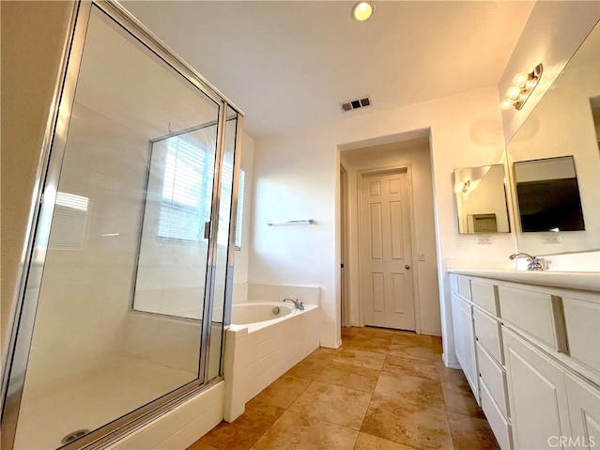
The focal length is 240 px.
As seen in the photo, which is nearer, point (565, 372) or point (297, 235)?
point (565, 372)

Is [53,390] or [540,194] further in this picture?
[540,194]

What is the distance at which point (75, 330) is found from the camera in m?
1.59

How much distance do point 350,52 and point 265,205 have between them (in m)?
1.87

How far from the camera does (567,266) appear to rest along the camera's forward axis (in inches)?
54.3

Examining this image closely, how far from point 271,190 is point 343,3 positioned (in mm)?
1972

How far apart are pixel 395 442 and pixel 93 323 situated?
201 centimetres

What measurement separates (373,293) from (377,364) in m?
1.47

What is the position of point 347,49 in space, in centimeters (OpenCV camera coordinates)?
(38, -140, 192)

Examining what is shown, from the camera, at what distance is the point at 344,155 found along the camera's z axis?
3619 millimetres

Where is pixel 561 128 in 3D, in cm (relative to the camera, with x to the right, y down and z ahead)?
(151, -56, 139)

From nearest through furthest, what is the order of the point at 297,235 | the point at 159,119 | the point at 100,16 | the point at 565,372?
the point at 565,372 < the point at 100,16 < the point at 159,119 < the point at 297,235

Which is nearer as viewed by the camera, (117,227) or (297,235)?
(117,227)

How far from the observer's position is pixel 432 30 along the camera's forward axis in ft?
5.73

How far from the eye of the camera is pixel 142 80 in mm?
1911

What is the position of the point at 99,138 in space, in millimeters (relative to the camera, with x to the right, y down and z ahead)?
(-1464, -631, 1763)

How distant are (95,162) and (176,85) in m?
0.81

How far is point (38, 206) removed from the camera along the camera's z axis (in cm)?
77

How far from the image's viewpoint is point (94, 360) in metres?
1.63

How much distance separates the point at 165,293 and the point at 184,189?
2.80 feet

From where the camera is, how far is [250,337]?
159 centimetres

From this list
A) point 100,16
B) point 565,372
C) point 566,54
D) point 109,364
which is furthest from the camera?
point 109,364

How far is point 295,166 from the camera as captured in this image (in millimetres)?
3047
